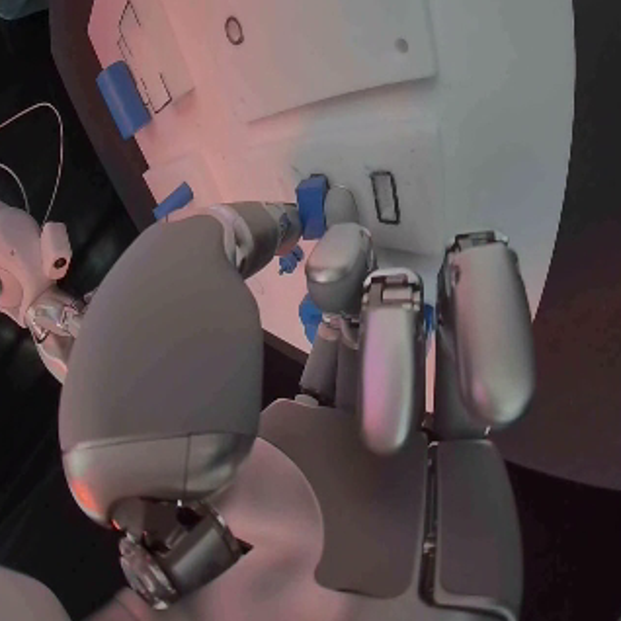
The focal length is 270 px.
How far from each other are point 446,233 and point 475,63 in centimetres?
6.4

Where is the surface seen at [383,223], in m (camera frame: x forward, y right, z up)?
(0.129, 0.038, 0.034)

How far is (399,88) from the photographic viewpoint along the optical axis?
0.087 meters

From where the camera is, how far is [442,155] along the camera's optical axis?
9.5 cm

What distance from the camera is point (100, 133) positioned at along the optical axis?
0.315 m

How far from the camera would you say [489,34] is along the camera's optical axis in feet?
0.184

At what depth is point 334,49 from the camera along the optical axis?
0.273 feet

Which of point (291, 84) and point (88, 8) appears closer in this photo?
point (291, 84)

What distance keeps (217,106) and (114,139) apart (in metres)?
0.294

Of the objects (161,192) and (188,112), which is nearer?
(188,112)

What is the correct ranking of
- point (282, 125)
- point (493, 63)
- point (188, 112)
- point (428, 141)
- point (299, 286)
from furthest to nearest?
point (299, 286) > point (188, 112) > point (282, 125) > point (428, 141) > point (493, 63)

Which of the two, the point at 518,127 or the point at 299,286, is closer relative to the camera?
the point at 518,127

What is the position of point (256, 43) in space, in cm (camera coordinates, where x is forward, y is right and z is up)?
(9.6, -2.4, 10.0)

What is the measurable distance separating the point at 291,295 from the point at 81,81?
425mm

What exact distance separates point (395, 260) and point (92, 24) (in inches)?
13.72

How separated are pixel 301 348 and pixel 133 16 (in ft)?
1.012

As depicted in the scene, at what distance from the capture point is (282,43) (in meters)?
0.091

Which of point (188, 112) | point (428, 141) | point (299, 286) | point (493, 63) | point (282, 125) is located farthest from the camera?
point (299, 286)

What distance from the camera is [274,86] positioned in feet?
0.356

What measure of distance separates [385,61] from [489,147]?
1.90 inches

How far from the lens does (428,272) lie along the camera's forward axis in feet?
0.460

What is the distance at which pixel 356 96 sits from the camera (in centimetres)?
9.8

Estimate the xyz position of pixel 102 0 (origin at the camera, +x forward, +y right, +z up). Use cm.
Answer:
(12.1, -19.0, 21.8)
